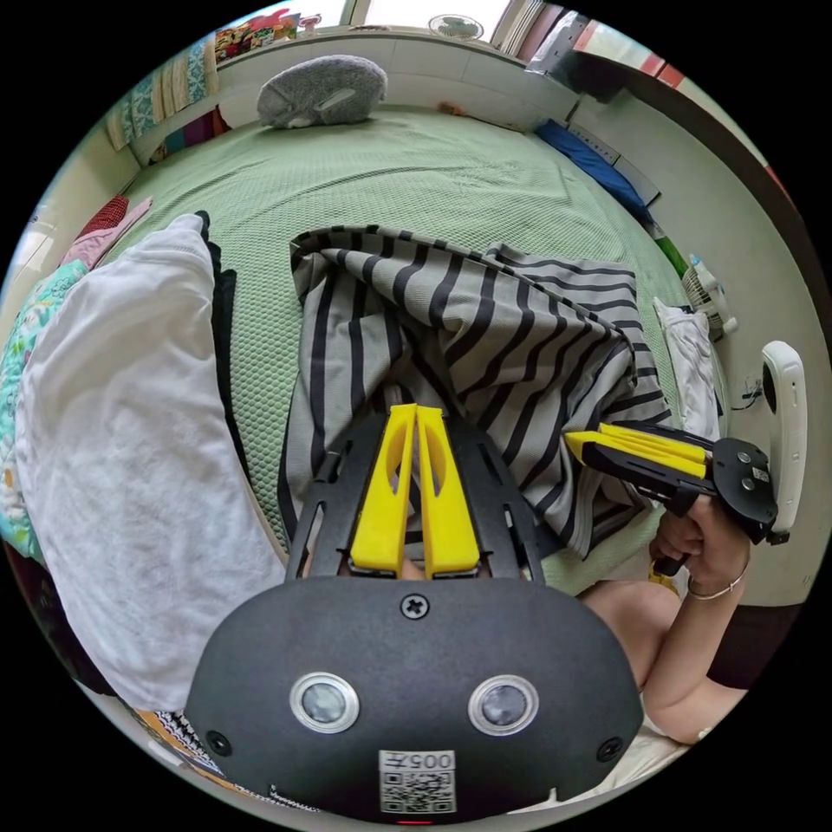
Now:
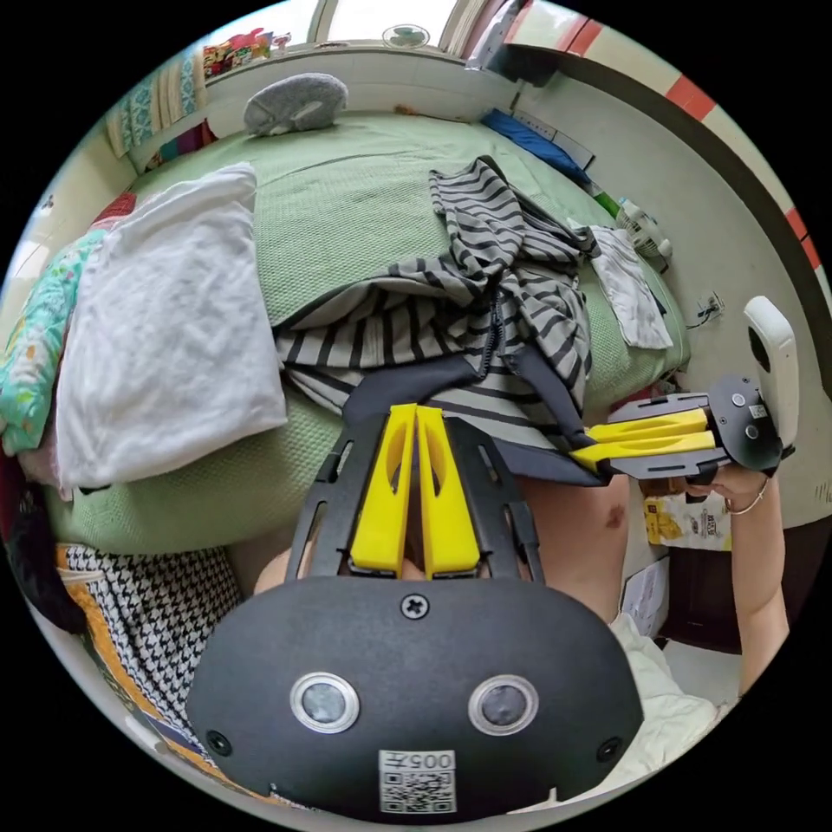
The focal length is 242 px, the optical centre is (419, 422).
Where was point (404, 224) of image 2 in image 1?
hidden
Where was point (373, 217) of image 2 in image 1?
hidden
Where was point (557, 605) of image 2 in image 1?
on the gripper
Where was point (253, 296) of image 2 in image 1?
[260, 566]
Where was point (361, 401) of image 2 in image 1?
hidden
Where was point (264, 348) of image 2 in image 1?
hidden
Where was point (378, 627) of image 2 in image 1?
on the gripper
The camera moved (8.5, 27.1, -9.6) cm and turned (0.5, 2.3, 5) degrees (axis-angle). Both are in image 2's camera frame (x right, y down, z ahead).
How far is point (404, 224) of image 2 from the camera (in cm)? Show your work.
Match in image 1: hidden, so can't triangulate
Depth ~ 39.3 cm
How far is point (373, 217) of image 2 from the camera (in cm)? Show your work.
Match in image 1: hidden, so can't triangulate
Depth ~ 38.6 cm
